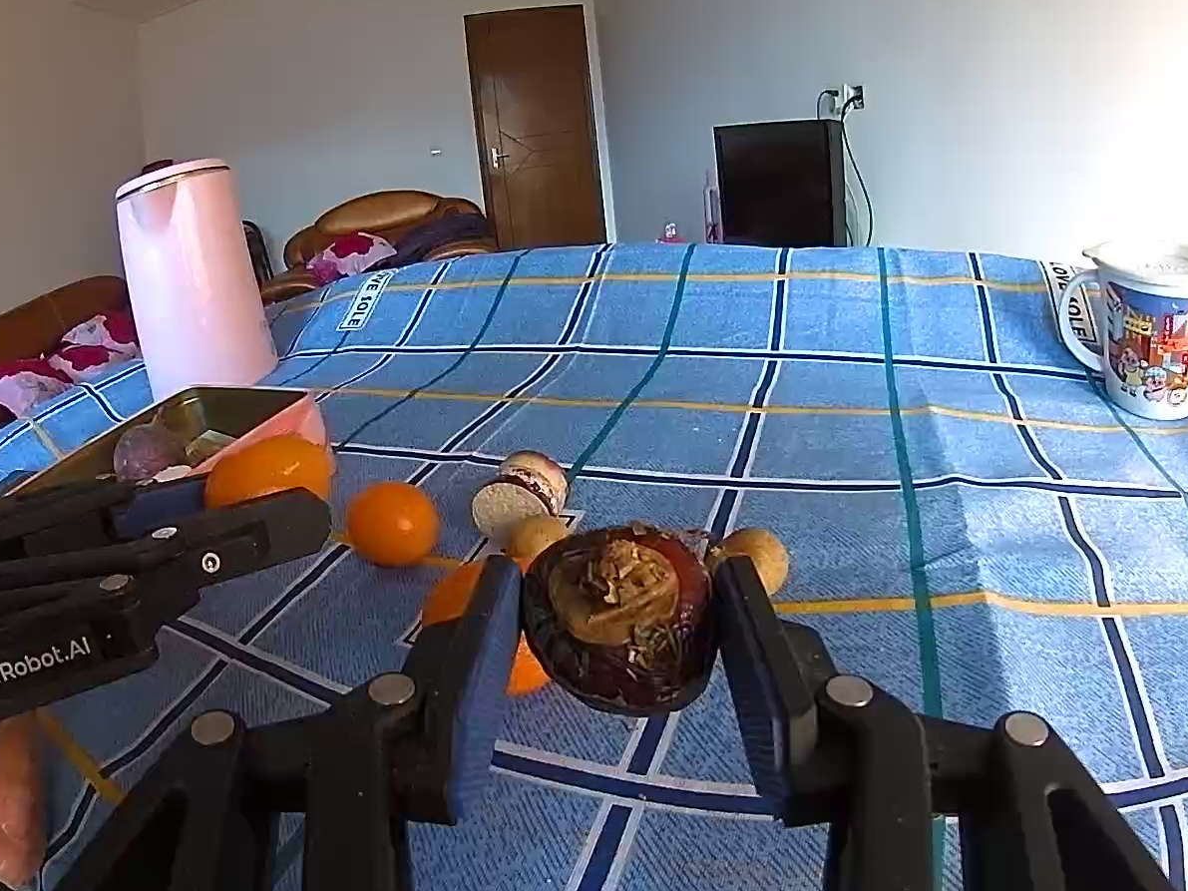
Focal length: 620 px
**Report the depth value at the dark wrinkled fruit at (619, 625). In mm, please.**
100 millimeters

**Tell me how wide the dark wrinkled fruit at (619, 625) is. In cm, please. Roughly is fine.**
3 centimeters

